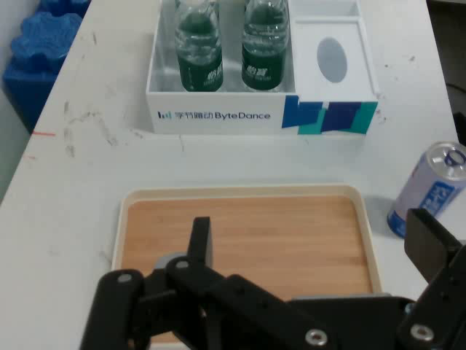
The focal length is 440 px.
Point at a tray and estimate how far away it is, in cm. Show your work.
Pixel: (321, 222)
Opposite edges: (114, 246), (371, 240)
Apparent size = √((371 − 114)² + (246 − 240)²) = 257 px
Actual size ≈ 27.5 cm
Distance from the camera = focal length × actual size ÷ apparent size = 440 × 27.5 ÷ 257 = 47.1 cm
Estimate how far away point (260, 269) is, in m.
0.465
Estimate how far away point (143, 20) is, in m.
0.747
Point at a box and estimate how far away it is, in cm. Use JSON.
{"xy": [330, 87], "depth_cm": 55.5}
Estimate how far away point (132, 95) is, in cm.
63.9
